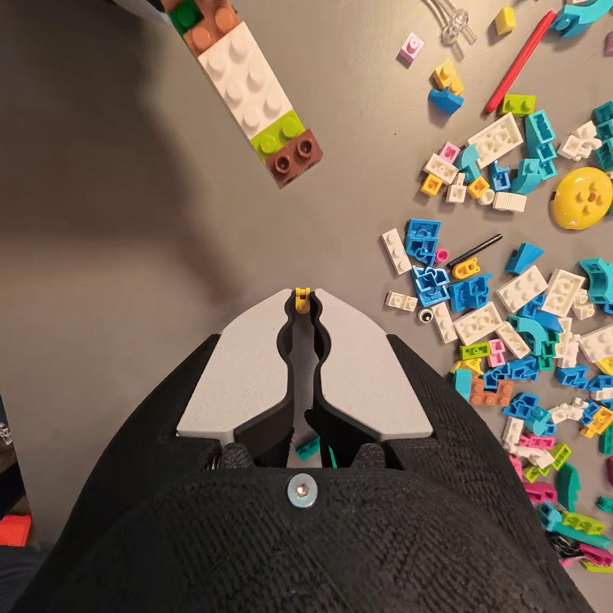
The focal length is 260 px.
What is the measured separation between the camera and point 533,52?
0.132 meters

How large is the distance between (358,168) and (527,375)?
0.156 metres

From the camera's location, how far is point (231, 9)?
0.243 feet

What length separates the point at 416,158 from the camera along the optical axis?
5.45 inches

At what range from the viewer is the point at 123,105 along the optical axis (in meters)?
0.128

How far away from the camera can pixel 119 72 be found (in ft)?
0.412

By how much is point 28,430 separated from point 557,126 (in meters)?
0.341

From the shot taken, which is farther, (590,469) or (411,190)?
(590,469)

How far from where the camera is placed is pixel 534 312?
0.153 m

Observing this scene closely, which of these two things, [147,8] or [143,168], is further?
[143,168]

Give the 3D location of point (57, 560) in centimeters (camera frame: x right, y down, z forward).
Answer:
(-4.2, 4.2, 4.3)

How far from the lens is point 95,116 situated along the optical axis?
0.128m

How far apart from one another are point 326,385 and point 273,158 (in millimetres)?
67

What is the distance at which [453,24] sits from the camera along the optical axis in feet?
0.411

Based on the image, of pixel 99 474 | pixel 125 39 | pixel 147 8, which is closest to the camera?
pixel 99 474

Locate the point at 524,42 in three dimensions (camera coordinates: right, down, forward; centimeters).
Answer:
(10.7, -13.0, 13.1)

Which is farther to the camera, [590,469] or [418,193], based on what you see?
[590,469]

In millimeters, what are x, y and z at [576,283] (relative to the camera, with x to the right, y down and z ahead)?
(153, -13, 150)

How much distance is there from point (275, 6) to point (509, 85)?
11.8 cm

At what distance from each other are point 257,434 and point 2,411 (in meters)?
0.365

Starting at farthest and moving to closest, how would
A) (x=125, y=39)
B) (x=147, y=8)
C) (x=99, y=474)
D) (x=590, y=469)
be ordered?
1. (x=590, y=469)
2. (x=125, y=39)
3. (x=147, y=8)
4. (x=99, y=474)

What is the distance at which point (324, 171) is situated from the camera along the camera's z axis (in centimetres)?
13.8

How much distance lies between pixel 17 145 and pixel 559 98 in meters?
0.273
